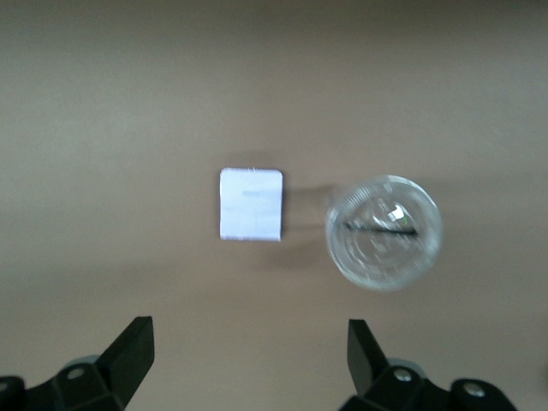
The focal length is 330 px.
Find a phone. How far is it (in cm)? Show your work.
Location: (251, 204)
Edge pixels: (251, 169), (251, 240)
Apparent size = 240 − 169 = 71 px
Actual size ≈ 8.9 cm
Distance from the camera = focal length × actual size / apparent size = 330 × 8.9 / 71 = 41.4 cm
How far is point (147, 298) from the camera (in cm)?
43.1
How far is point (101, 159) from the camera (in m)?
0.402
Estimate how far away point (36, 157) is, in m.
0.399
